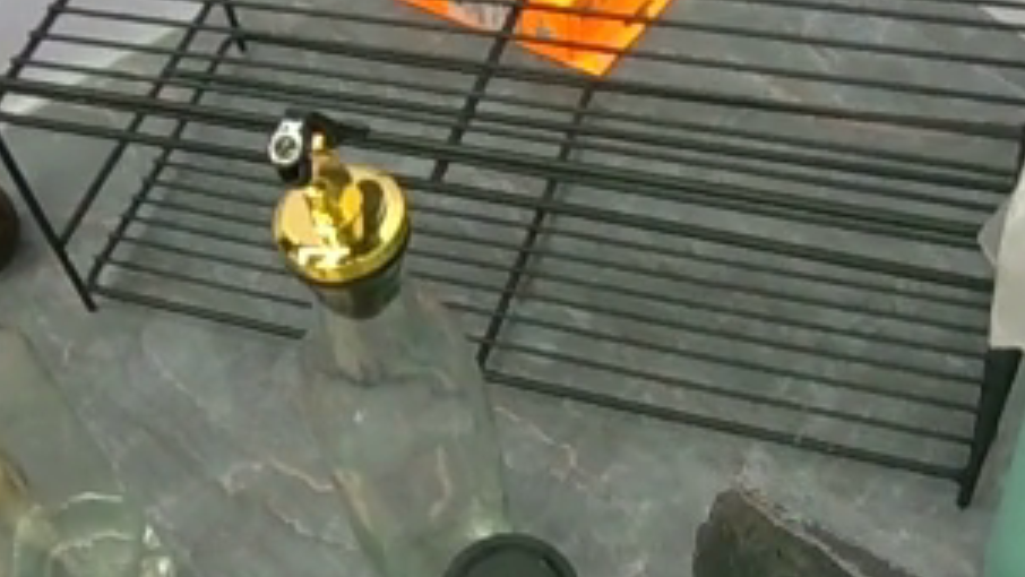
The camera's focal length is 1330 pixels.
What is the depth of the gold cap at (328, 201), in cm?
34.0
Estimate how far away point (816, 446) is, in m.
0.56
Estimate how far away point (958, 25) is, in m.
0.68
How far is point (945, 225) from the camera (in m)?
0.59
